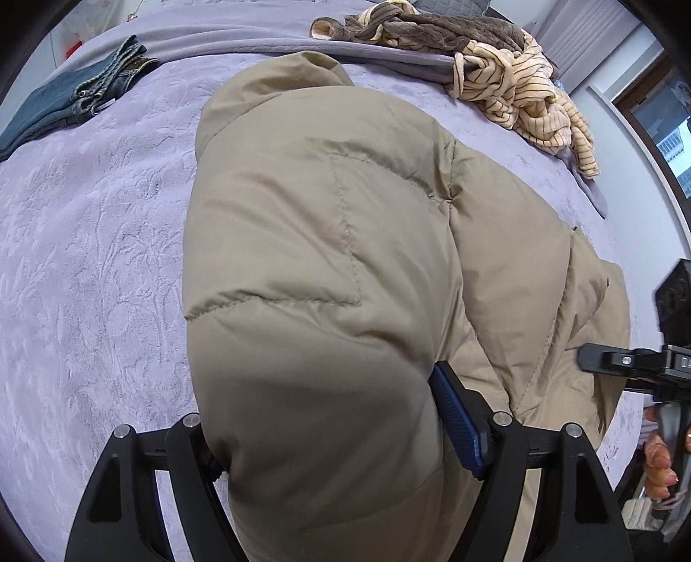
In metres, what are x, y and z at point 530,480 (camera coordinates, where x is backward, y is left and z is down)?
(-0.093, -0.100, 0.102)

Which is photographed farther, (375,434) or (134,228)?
(134,228)

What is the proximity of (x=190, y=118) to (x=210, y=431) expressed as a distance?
0.31 meters

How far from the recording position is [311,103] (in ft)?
0.35

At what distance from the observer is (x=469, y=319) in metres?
0.11

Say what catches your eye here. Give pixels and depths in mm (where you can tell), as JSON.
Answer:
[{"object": "lavender bedspread", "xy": [87, 242]}, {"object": "beige puffer jacket", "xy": [320, 242], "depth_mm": 88}]

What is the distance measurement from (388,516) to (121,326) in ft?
0.65

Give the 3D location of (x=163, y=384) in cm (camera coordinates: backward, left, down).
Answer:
(-14.1, 12.3, 5.9)

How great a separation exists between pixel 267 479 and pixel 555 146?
745 mm

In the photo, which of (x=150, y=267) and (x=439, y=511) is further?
(x=150, y=267)

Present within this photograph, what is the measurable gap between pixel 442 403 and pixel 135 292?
201 mm

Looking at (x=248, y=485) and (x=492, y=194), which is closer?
(x=248, y=485)

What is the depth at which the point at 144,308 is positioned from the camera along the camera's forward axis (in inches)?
5.83

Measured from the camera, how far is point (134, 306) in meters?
0.14

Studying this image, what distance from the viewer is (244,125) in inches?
4.25

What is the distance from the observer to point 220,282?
7.6cm

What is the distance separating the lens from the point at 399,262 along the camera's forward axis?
9.4 centimetres

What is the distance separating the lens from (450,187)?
11.3cm
